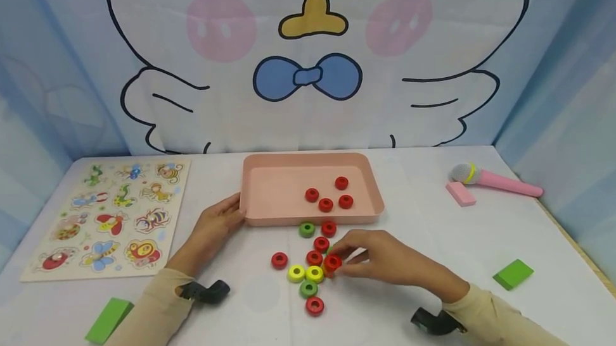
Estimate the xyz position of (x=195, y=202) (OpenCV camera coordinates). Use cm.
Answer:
(-22.6, 6.4, 60.4)

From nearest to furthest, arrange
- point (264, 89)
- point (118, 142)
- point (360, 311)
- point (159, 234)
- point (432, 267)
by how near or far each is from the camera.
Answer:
point (432, 267) < point (360, 311) < point (159, 234) < point (264, 89) < point (118, 142)

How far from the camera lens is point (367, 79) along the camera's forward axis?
0.616 meters

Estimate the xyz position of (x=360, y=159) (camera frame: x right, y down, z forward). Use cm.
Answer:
(11.2, -3.3, 66.9)

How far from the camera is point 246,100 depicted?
0.615 metres

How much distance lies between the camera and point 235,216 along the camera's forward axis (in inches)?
20.59

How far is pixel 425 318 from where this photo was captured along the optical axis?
1.380 feet

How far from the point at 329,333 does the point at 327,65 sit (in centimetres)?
51.3

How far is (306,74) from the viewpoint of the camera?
1.985 feet

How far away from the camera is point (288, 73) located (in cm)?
58.7

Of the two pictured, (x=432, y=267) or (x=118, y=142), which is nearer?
(x=432, y=267)

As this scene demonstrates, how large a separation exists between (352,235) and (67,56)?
584mm

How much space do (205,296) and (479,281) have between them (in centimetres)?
44.0

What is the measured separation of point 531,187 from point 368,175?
1.098 ft

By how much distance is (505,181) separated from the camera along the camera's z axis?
66.7 cm

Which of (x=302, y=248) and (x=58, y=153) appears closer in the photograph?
(x=302, y=248)

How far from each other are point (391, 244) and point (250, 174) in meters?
0.331

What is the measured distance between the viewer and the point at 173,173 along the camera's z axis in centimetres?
65.2

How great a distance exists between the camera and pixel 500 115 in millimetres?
722

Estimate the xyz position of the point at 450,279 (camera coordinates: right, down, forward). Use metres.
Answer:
(0.178, 0.148, 0.398)

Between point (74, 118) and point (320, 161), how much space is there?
1.720 feet

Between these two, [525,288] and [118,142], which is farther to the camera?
[118,142]

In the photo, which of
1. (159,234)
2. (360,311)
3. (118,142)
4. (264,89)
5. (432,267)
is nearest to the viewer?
(432,267)
